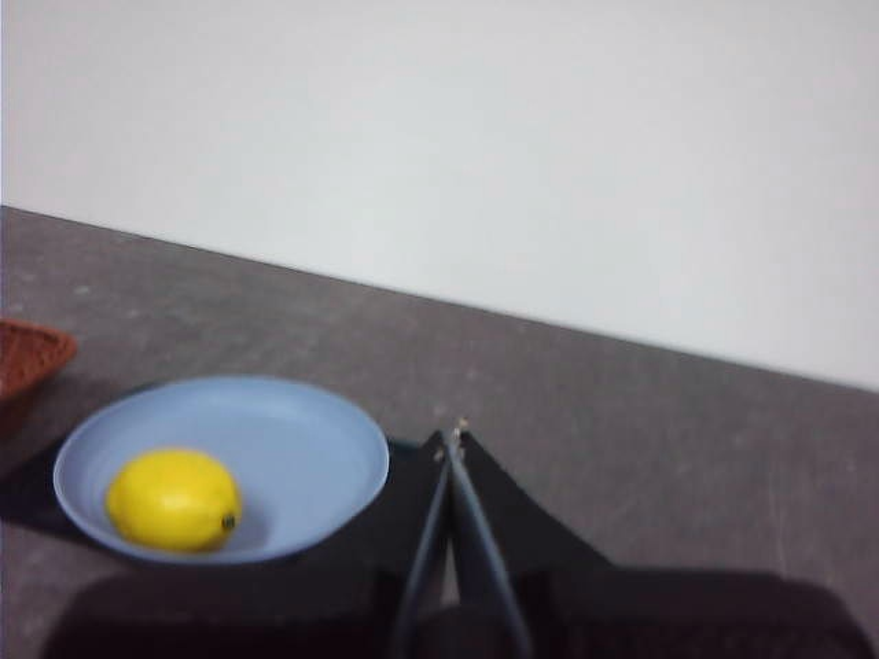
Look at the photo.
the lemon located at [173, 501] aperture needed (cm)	7.0
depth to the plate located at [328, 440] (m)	0.461
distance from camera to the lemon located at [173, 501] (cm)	32.3
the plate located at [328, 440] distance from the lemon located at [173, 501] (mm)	148
